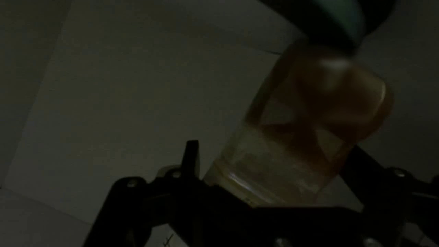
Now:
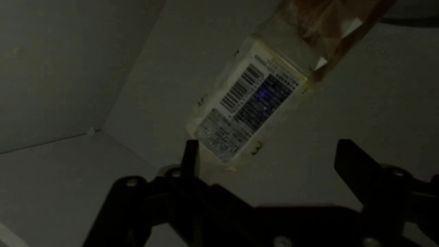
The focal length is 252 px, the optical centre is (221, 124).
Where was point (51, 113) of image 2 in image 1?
out of view
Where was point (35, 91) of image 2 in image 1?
out of view
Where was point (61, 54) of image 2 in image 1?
out of view
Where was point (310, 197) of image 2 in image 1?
hidden
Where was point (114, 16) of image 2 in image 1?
out of view
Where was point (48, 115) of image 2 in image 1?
out of view
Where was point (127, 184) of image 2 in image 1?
on the gripper
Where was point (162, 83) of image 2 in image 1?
[69, 126]
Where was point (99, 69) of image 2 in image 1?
out of view
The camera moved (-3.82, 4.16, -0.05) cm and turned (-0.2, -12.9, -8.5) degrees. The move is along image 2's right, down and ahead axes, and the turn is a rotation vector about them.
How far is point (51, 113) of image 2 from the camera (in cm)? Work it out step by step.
Same point in image 1: out of view, so can't triangulate
Depth by eye ≈ 32.2 cm
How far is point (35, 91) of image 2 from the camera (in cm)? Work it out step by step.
Same point in image 1: out of view, so can't triangulate
Depth by eye ≈ 28.3 cm
